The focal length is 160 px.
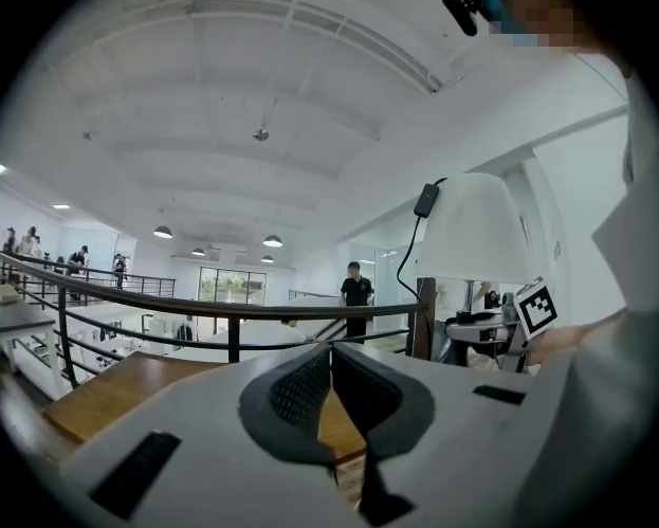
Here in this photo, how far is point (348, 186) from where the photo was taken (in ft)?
9.801

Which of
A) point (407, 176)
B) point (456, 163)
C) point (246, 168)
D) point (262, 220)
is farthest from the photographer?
point (262, 220)

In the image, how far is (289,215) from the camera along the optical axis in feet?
16.487

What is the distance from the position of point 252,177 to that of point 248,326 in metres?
3.354

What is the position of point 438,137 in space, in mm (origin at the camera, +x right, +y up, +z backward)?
(1156, 1357, -1238)

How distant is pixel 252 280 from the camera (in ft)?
20.574

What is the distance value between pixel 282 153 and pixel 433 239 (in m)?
3.534

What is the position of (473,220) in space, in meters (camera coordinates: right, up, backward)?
(0.191, 0.059, -0.167)

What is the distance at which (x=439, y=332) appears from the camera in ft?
4.962

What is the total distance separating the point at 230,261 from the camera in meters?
5.768

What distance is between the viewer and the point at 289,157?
2868mm

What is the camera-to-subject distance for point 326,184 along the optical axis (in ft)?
12.160

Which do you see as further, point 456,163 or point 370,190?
point 370,190

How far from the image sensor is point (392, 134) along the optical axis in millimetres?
1862

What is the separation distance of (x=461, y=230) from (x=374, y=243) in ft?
14.380

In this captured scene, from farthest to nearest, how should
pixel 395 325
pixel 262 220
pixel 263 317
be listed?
pixel 262 220 → pixel 395 325 → pixel 263 317

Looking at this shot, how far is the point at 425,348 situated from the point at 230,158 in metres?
4.570

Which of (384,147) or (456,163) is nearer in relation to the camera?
(456,163)

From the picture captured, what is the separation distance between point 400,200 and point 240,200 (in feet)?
14.142

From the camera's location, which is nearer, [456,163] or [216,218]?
[456,163]

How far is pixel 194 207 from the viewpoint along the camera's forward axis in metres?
4.290

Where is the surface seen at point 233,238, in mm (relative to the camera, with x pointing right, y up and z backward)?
(-3975, 1063, -5983)

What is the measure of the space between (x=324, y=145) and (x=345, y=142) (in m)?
0.397
